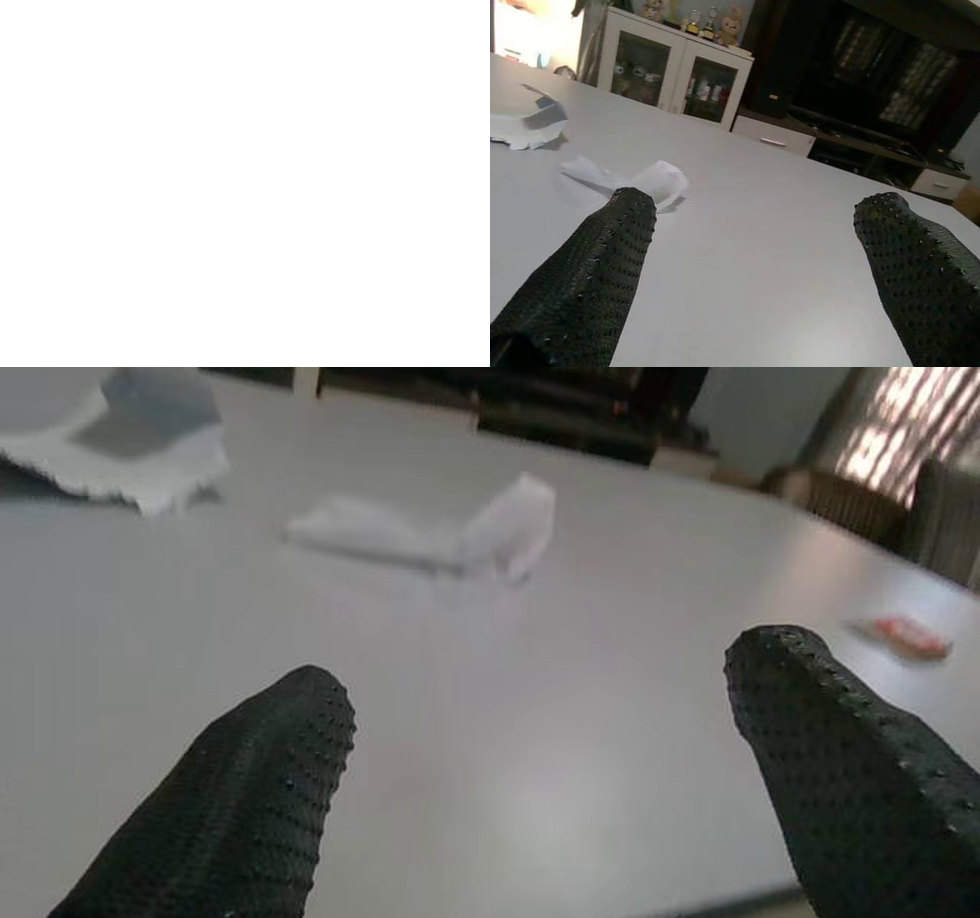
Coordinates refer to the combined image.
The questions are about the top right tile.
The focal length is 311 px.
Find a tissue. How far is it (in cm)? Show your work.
Location: (643, 179)
Endpoints: (568, 161), (683, 191)
Size in pixels = sqrt((683 - 568)**2 + (191 - 161)**2) = 119 px
Real size ~ 15.6 cm
Depth = focal length * real size / size in pixels = 311 * 15.6 / 119 = 40.8 cm
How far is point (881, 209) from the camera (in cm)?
8.7
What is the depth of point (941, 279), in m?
0.070
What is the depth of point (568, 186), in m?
0.374
